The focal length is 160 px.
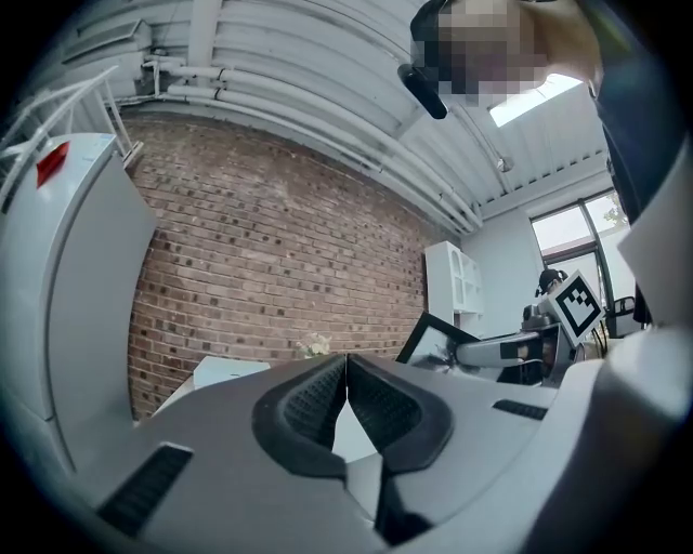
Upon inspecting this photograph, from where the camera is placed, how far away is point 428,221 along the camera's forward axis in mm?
2072

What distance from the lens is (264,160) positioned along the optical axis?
102.7 centimetres

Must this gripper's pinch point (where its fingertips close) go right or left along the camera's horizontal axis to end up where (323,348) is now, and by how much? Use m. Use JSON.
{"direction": "left", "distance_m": 0.129}

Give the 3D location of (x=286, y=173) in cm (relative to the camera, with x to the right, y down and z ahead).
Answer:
(-47.7, -78.5, 110.5)

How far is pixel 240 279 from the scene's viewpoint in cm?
82.3

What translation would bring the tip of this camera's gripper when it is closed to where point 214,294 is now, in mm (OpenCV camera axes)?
(-721, 53, 623)

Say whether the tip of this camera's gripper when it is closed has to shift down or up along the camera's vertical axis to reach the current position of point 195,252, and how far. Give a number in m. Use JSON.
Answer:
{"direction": "up", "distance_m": 0.178}

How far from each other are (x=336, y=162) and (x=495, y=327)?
9.439ft

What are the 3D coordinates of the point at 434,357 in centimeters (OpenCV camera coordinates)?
(11.9, 11.4, 19.6)

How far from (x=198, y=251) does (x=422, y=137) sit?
2.259 meters

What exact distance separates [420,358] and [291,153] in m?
1.619

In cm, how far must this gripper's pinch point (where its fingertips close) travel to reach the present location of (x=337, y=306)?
101.0

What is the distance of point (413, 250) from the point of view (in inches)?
67.26

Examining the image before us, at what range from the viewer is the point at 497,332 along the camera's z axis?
5.731ft

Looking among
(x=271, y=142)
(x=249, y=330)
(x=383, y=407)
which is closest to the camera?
(x=383, y=407)

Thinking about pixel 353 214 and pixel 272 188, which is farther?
pixel 353 214

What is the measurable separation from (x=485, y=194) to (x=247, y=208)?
3.203 m

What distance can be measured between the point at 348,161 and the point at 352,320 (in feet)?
4.991

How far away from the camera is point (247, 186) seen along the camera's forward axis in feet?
3.047

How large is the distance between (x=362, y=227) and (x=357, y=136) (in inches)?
36.81

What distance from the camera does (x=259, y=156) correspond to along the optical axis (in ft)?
3.308

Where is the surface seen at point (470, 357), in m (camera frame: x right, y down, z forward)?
(0.151, 0.103, 0.163)

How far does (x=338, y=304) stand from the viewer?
43.68 inches

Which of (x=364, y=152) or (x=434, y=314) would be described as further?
(x=434, y=314)

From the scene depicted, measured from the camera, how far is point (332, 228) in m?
1.220

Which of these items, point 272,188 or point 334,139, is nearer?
point 272,188

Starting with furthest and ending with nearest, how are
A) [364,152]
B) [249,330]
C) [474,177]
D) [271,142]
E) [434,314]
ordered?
[474,177] > [434,314] > [364,152] > [271,142] > [249,330]
